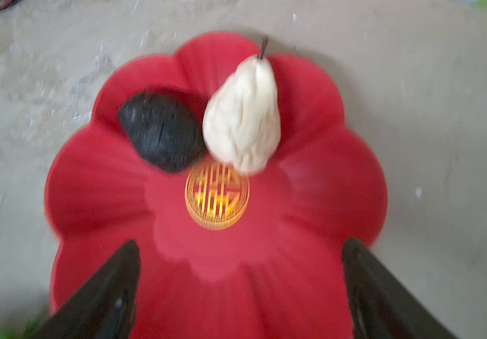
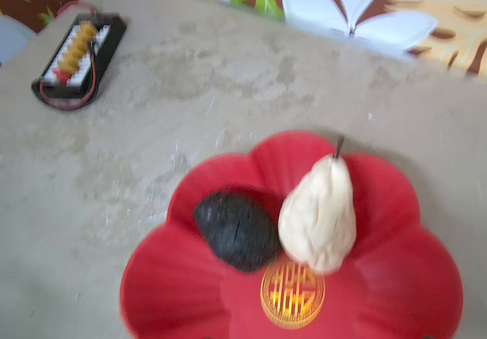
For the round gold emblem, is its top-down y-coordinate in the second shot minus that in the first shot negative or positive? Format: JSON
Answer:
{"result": "positive"}
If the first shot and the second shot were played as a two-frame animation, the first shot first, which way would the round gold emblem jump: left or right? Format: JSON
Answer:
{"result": "right"}
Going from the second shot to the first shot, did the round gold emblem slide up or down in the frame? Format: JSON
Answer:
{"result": "up"}
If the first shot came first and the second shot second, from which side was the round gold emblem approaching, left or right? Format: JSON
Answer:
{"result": "left"}
